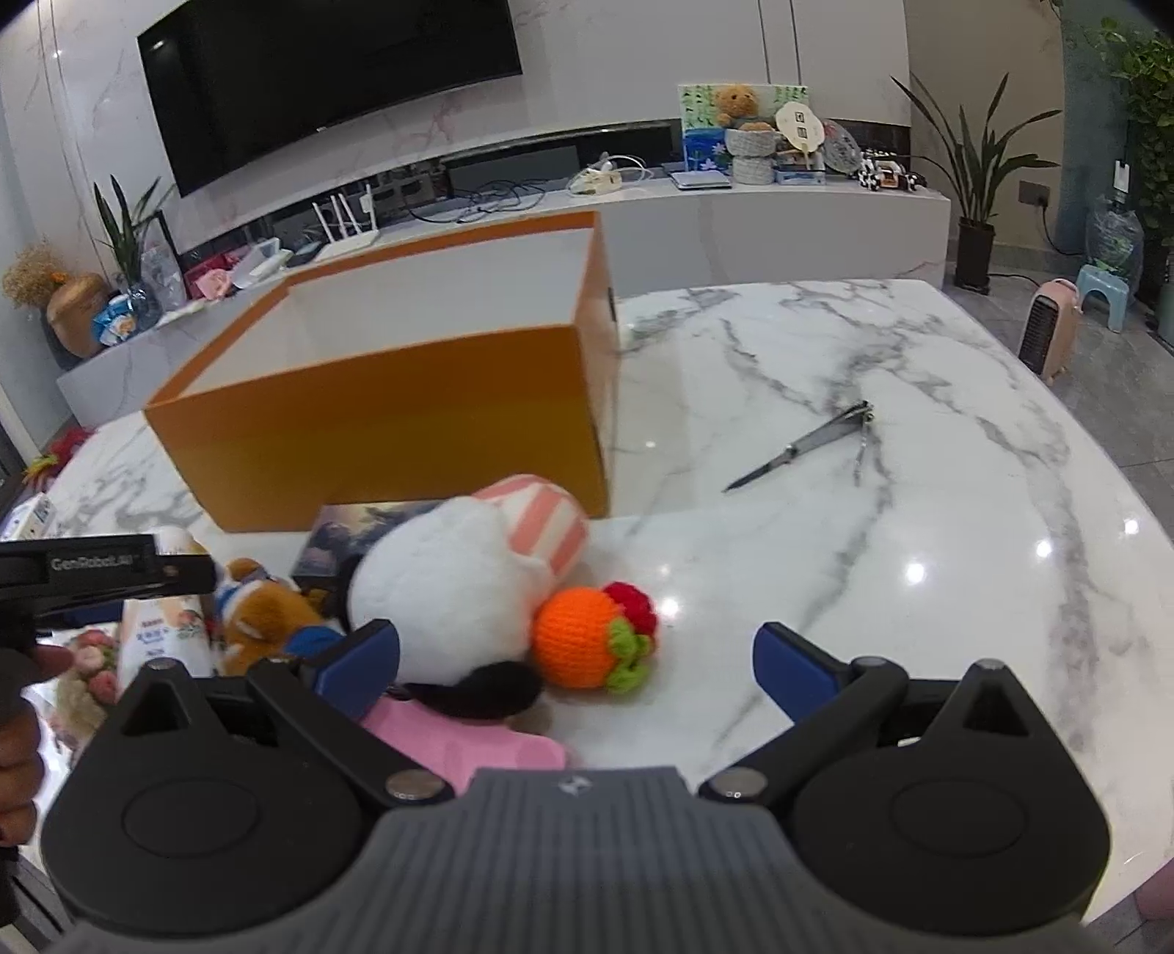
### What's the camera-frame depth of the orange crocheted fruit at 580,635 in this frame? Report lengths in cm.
20.8 centimeters

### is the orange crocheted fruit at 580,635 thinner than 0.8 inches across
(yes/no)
No

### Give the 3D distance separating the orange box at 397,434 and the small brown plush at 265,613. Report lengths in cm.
12.0 centimeters

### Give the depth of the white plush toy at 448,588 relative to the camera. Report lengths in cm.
20.1 centimeters

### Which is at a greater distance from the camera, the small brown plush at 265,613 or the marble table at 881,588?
The marble table

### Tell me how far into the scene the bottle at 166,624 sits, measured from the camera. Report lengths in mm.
207 millimeters

